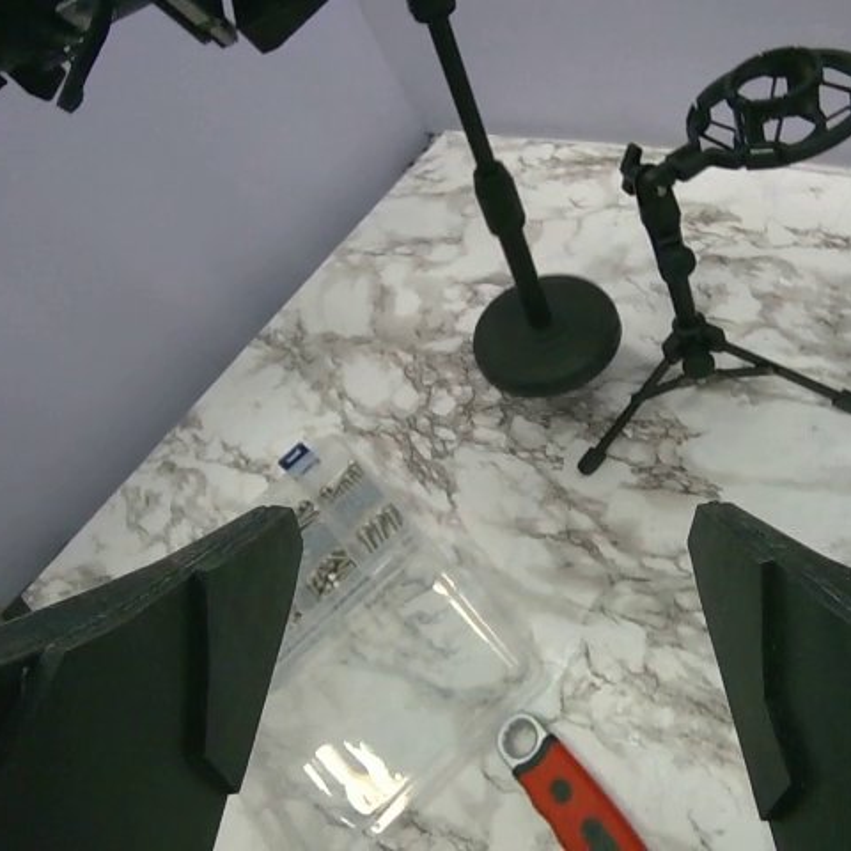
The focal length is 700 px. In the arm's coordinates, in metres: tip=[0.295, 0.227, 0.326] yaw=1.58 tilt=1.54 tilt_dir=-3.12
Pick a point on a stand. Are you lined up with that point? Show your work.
Stand: at (546, 335)
Going straight down, the gripper lands at: (701, 796)
Gap right in the image ≈ -0.049 m
Gap up in the image ≈ 0.285 m
Image right, in the arm's axes = (cos(yaw), sin(yaw)) = (cos(1.58), sin(1.58)) = (-0.009, 1.000)
Image up, in the arm's axes = (-sin(yaw), cos(yaw)) = (-1.000, -0.009)
Move = gap right × image right + gap up × image up = -0.049 × (-0.009, 1.000) + 0.285 × (-1.000, -0.009) = (-0.285, -0.052) m
Goal = tip + move = (0.295, 0.227) + (-0.285, -0.052) = (0.010, 0.175) m
Length of the move = √((-0.285)² + (-0.052)²) = 0.290 m
Lined up (within 0.02 m)? 0.290 ≥ 0.02, so no
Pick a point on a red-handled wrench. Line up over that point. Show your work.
Red-handled wrench: at (585, 823)
Going straight down, the gripper lands at: (701, 796)
Gap right in the image ≈ -0.062 m
Gap up in the image ≈ -0.011 m
Image right, in the arm's axes = (cos(yaw), sin(yaw)) = (cos(1.58), sin(1.58)) = (-0.009, 1.000)
Image up, in the arm's axes = (-sin(yaw), cos(yaw)) = (-1.000, -0.009)
Move = gap right × image right + gap up × image up = -0.062 × (-0.009, 1.000) + (-0.011) × (-1.000, -0.009) = (0.012, -0.062) m
Goal = tip + move = (0.295, 0.227) + (0.012, -0.062) = (0.307, 0.165) m
Length of the move = √(0.012² + (-0.062)²) = 0.063 m
Lined up already (within 0.02 m)? 0.063 ≥ 0.02, so no
